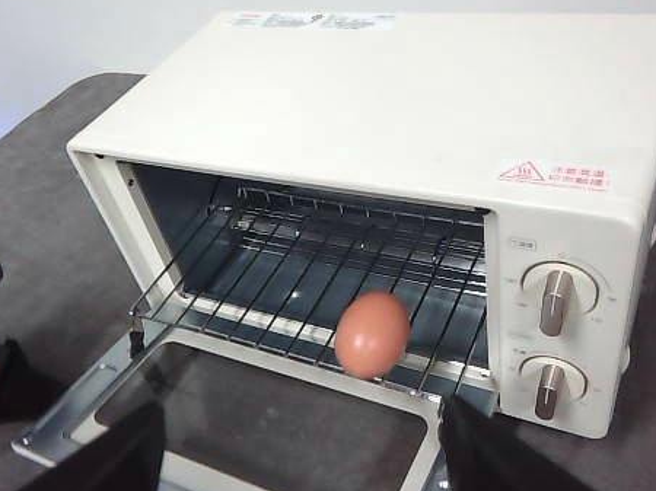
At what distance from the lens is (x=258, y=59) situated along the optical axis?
48.7 centimetres

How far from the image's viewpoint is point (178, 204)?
20.39 inches

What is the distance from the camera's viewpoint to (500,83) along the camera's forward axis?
40.0 cm

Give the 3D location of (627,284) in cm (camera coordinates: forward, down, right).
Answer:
(32.0, 1.9, 14.2)

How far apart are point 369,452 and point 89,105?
0.72m

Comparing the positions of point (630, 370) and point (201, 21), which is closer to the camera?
point (630, 370)

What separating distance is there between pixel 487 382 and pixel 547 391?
0.06 m

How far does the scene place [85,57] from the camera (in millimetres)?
963

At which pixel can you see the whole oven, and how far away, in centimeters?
[436, 89], 40.9 centimeters

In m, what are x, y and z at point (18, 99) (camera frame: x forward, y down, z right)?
(1.060, -0.237, -0.503)

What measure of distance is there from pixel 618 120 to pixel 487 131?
6.5 centimetres

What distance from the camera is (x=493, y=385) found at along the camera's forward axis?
0.42 meters

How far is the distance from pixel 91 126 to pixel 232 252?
0.19 meters

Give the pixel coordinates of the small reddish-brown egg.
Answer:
(373, 334)

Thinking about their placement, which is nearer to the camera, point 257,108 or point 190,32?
point 257,108

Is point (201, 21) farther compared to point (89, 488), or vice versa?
point (201, 21)

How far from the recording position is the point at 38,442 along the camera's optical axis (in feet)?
1.67

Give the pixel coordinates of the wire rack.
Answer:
(305, 271)

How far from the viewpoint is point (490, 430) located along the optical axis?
0.10 meters

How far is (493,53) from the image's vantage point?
42.9cm
